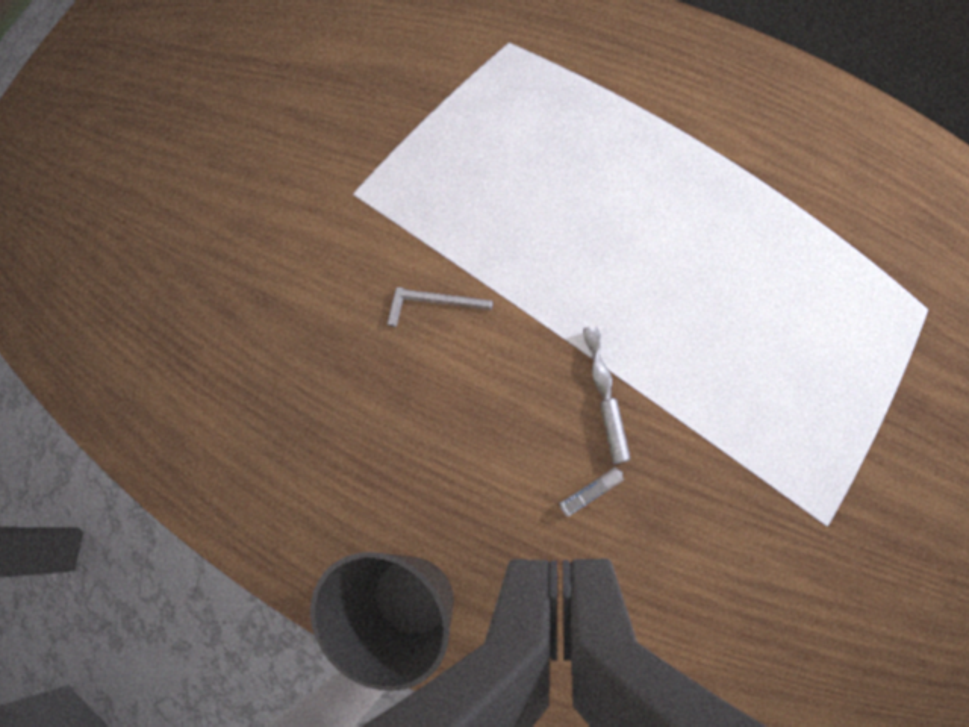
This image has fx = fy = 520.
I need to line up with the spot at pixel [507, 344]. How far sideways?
Left by 3.5 cm
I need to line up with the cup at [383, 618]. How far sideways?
Left by 11.8 cm
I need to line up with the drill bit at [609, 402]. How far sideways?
Right by 3.3 cm
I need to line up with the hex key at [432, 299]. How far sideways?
Left by 8.9 cm
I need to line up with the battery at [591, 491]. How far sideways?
Right by 2.1 cm
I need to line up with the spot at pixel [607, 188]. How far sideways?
Right by 3.8 cm
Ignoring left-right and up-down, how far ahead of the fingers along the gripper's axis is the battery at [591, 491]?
Approx. 21.0 cm
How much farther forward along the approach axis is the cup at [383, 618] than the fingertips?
Approx. 18.1 cm
